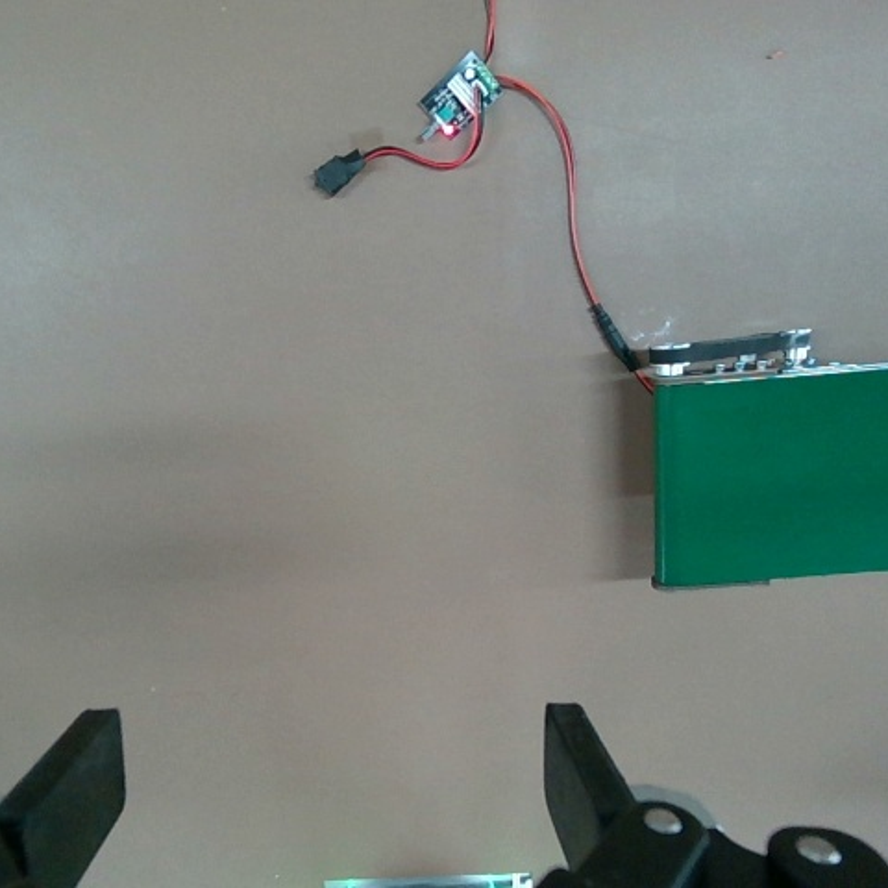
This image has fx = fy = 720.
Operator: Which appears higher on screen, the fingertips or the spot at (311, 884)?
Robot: The fingertips
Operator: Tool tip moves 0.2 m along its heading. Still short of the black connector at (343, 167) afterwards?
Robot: Yes
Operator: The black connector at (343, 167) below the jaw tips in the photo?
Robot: No
